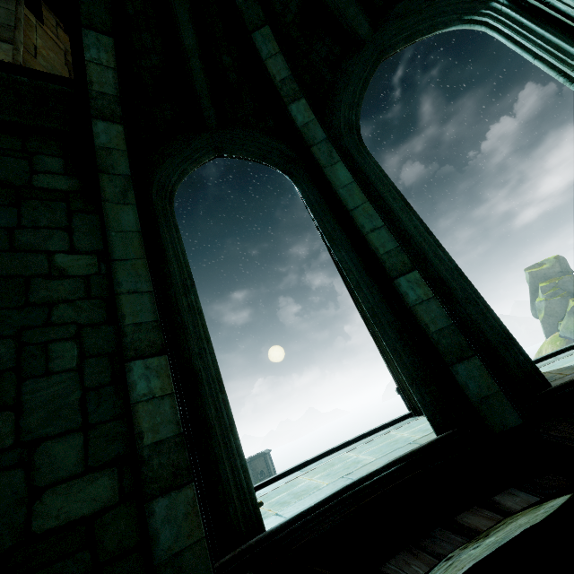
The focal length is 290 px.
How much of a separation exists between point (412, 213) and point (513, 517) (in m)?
3.61

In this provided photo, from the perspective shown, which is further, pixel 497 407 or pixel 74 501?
pixel 497 407

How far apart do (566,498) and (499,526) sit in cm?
55

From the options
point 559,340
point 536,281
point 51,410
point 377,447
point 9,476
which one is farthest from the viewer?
point 536,281

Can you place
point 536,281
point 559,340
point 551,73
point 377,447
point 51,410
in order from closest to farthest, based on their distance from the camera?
point 51,410 < point 551,73 < point 377,447 < point 559,340 < point 536,281

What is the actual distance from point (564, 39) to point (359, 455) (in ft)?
20.3

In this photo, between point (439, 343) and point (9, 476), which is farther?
point (439, 343)

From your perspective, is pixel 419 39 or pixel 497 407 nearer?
pixel 497 407

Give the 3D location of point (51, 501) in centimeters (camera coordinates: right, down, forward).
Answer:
(-172, 157, 210)

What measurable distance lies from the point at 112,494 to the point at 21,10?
6877 mm

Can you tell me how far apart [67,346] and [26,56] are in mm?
4730

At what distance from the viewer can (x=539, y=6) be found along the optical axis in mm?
3504

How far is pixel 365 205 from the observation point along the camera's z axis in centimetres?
421

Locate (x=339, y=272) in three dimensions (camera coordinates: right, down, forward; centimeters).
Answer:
(124, -35, 679)

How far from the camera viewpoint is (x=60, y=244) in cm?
320

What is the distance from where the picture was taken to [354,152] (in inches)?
193

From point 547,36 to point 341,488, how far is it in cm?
582

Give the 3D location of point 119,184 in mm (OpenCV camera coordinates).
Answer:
(-2242, -1377, 3848)

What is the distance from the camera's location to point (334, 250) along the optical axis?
447cm

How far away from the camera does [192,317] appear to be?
365 cm

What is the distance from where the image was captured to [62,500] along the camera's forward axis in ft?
6.98

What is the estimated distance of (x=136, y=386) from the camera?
2.70 metres

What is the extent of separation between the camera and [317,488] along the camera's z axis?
3.72 m
